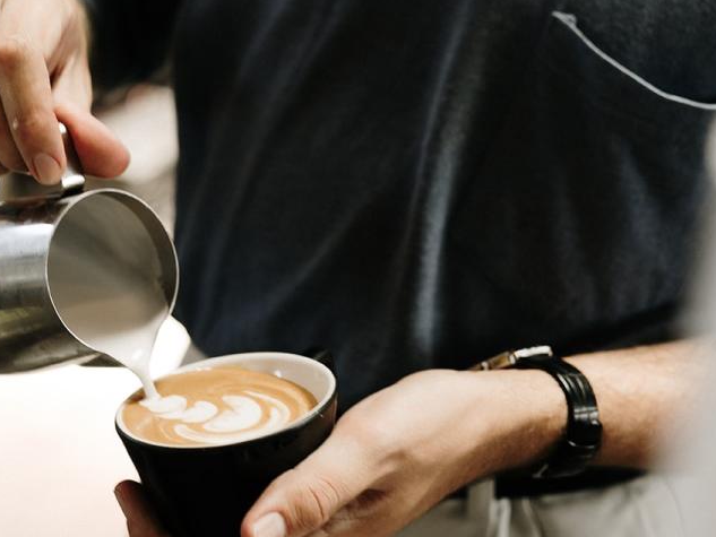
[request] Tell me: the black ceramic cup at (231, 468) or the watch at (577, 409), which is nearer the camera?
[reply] The black ceramic cup.
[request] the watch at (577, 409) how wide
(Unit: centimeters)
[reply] Roughly 4.5 centimeters.
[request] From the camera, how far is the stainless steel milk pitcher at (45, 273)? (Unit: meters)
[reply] Roughly 0.707 meters.
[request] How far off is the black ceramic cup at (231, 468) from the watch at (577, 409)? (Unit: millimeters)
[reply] Roughly 206 millimeters.
